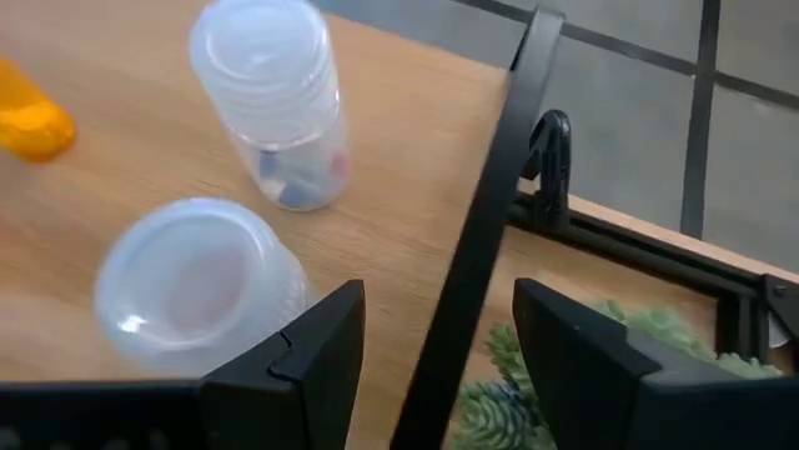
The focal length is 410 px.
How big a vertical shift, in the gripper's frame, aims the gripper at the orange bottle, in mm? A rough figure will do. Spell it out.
up: forty millimetres
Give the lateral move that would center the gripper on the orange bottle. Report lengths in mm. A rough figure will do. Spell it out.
left: one hundred thirty-two millimetres
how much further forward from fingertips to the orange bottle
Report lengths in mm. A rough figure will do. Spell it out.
thirty-nine millimetres
